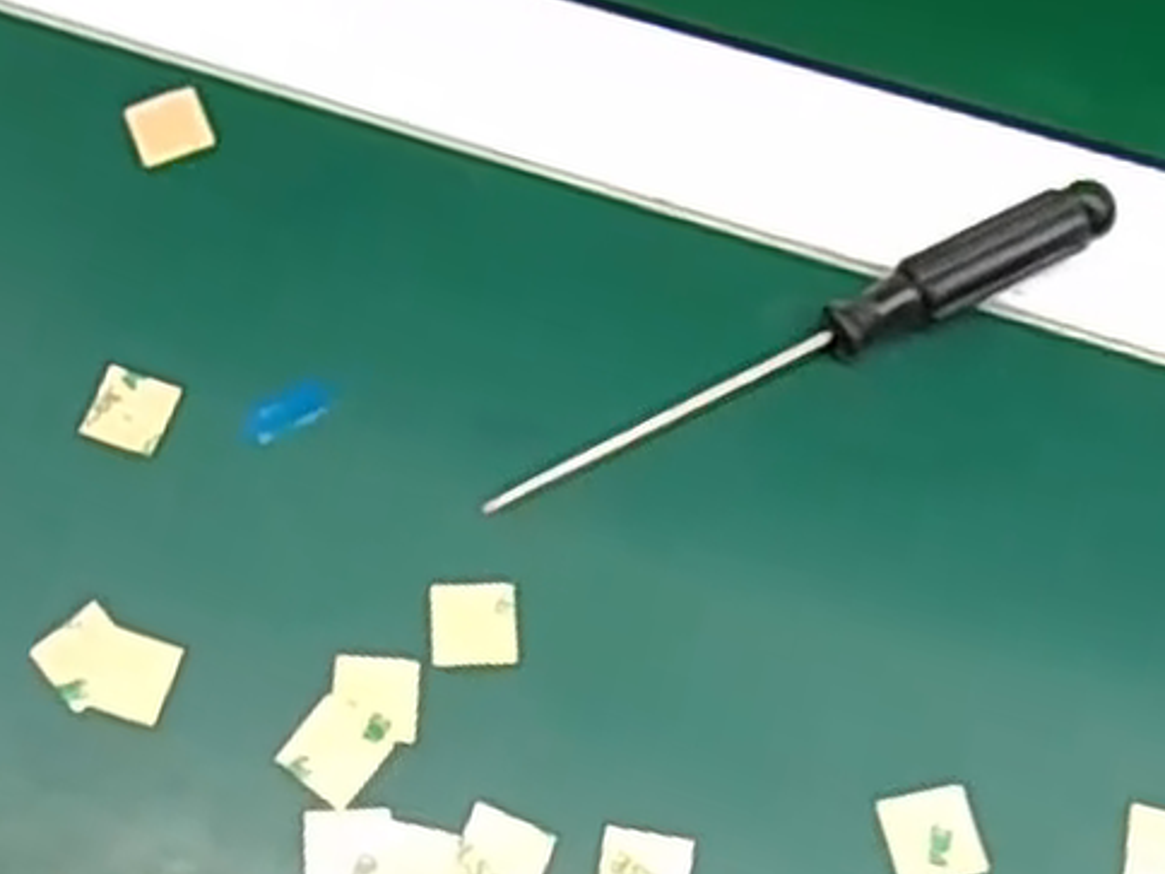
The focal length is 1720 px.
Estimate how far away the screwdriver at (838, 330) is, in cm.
32.7
